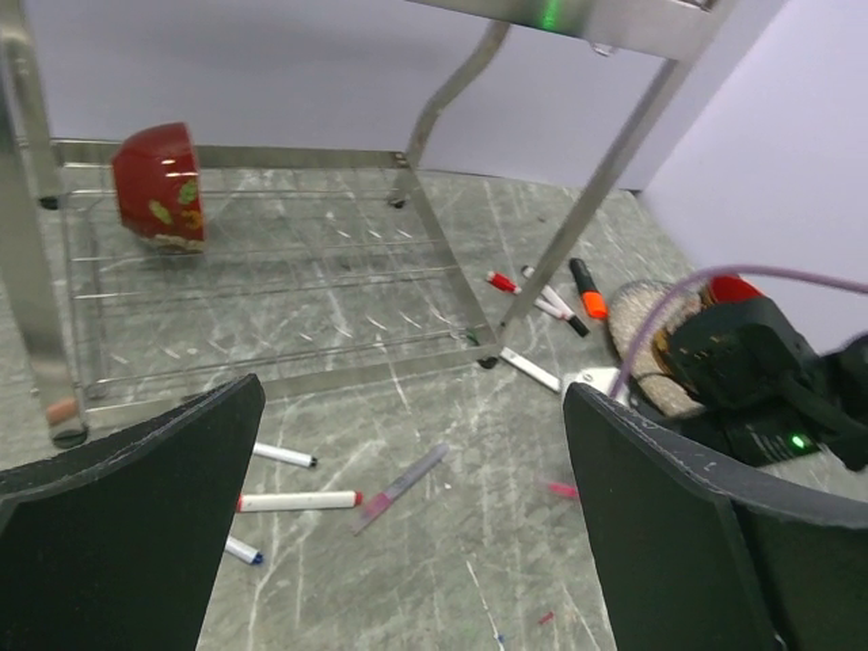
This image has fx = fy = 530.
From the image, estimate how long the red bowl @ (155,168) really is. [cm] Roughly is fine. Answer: 10 cm
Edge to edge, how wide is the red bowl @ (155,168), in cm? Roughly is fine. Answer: 7 cm
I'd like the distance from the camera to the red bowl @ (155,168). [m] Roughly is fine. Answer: 0.43 m
